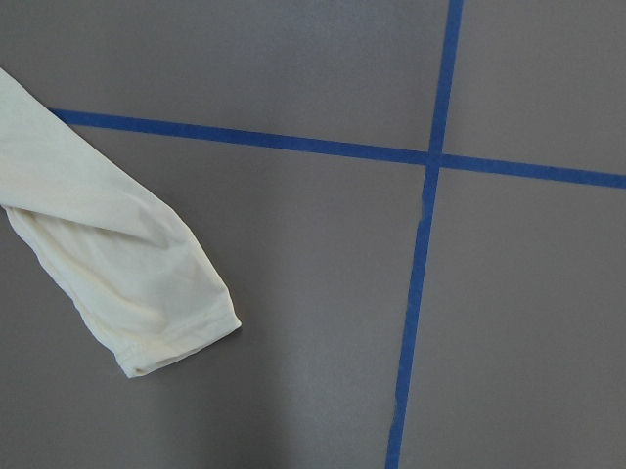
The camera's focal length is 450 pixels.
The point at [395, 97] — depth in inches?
12.9

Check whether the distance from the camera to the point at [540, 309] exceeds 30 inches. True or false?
false

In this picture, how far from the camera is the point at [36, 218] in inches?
13.2

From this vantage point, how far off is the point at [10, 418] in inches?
13.7

